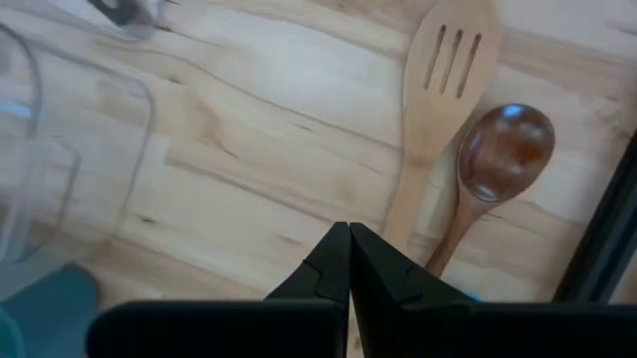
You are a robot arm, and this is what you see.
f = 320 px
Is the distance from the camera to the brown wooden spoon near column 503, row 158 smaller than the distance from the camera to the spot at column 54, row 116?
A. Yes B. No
A
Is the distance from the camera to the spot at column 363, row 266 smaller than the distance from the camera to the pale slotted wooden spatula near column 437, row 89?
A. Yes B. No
A
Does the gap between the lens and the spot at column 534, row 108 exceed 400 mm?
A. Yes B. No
B
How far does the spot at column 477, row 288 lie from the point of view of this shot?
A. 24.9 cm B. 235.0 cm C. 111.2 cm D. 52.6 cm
A
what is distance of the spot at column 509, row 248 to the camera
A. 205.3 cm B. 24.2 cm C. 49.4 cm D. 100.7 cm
B
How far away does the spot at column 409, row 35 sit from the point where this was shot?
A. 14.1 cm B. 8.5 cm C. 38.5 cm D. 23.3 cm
D
